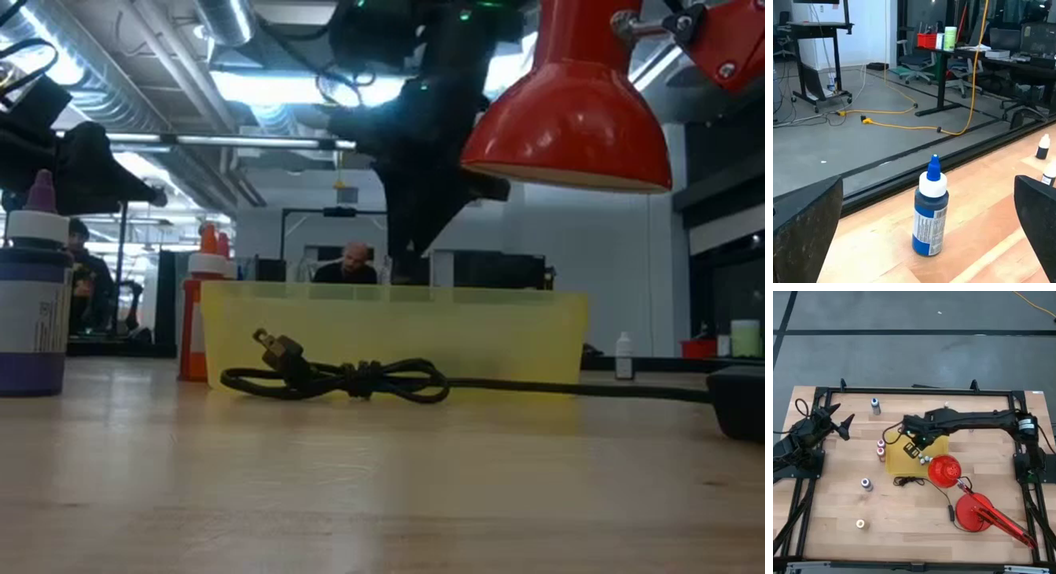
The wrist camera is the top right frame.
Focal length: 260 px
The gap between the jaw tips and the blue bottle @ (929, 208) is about 0.145 m.
